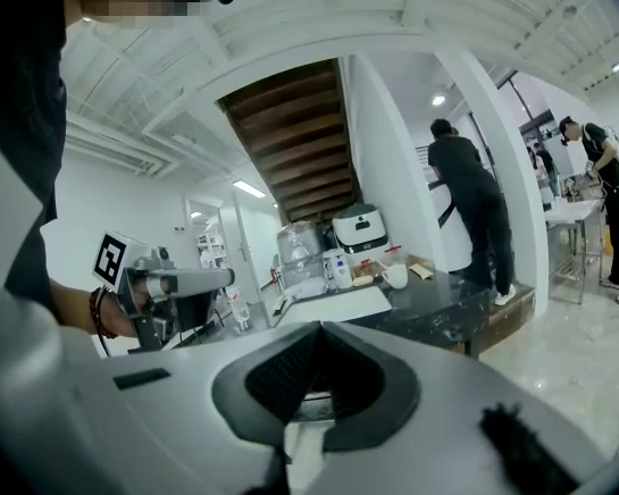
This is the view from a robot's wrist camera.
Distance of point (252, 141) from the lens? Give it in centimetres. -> 182.5 centimetres
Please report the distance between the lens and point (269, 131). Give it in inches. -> 69.4 inches
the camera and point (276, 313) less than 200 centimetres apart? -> yes
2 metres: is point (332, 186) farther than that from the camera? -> yes
